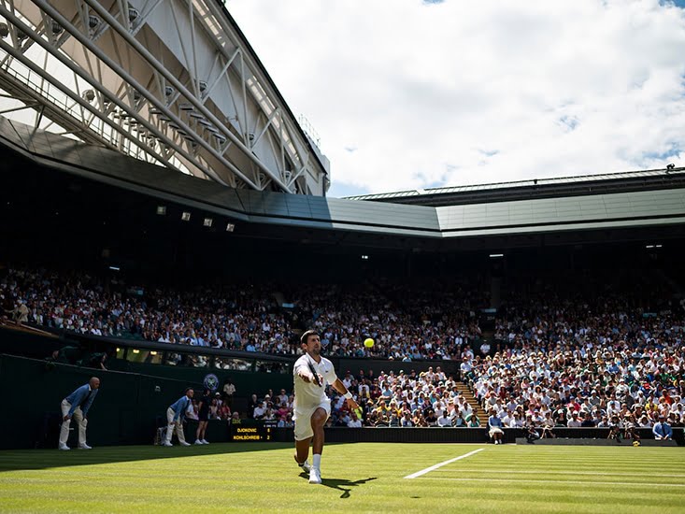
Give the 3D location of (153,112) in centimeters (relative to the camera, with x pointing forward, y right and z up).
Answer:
(2565, -750, 574)

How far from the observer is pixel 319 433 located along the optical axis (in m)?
7.83

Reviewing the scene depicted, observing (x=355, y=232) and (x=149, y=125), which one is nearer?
(x=149, y=125)

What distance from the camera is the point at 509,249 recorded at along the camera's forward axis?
3943 cm

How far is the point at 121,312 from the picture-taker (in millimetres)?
29224

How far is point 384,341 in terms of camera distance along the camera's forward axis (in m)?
35.1

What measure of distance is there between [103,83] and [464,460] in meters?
20.4

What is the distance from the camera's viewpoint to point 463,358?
109ft

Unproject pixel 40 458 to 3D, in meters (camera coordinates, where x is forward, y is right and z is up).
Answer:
(10.74, -5.02, -3.35)

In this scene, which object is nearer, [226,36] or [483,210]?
[226,36]

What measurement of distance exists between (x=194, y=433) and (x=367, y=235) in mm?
18833

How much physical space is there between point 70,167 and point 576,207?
24979mm

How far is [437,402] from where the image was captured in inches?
1050

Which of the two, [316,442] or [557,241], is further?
[557,241]

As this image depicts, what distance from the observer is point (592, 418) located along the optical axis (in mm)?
24529

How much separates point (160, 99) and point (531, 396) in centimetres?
1895

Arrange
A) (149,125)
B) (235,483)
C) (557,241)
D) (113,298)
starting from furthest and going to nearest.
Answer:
(557,241) → (113,298) → (149,125) → (235,483)

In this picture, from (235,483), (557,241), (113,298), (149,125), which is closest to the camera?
(235,483)

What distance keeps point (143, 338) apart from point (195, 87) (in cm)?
1084

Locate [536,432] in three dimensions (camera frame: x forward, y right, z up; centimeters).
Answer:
(2396, 723, -652)

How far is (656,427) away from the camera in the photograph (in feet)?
71.5

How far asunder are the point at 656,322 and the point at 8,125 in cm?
3138

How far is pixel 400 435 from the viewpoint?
25445 millimetres
